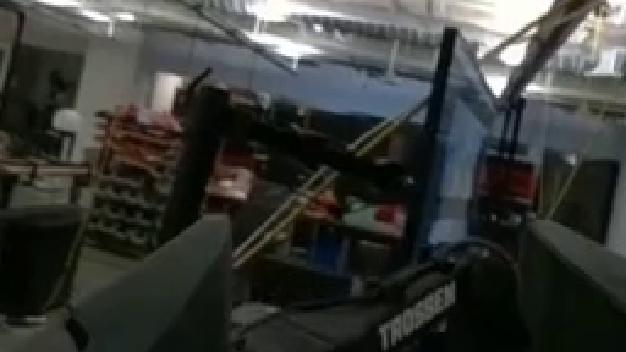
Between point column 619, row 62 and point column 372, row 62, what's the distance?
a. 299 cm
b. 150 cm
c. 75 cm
b
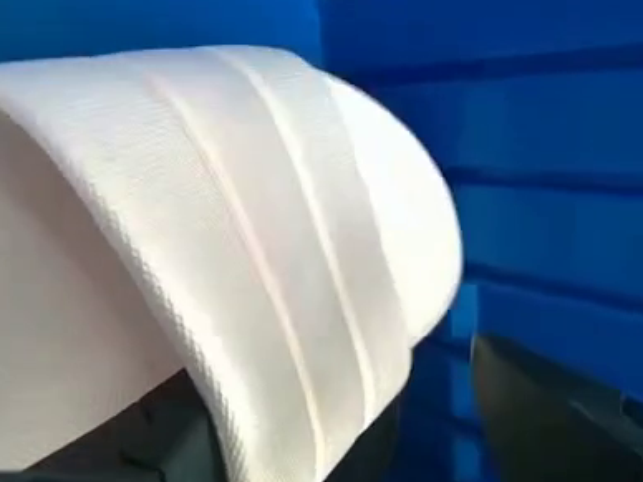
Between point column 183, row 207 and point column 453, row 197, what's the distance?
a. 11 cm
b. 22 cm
a
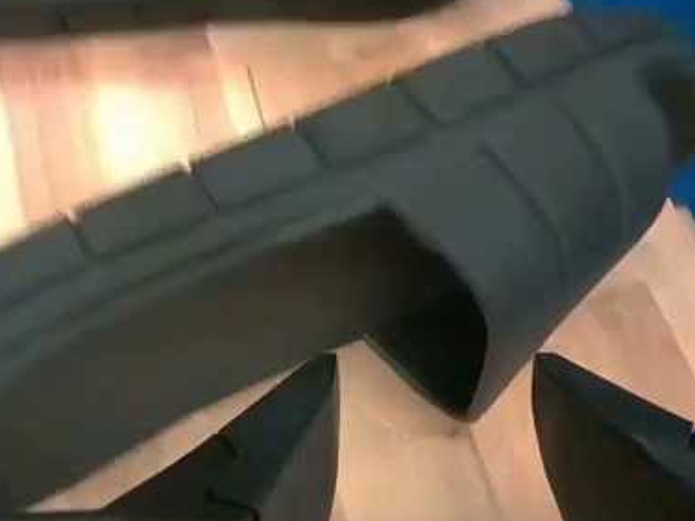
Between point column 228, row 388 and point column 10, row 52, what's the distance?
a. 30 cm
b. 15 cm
b
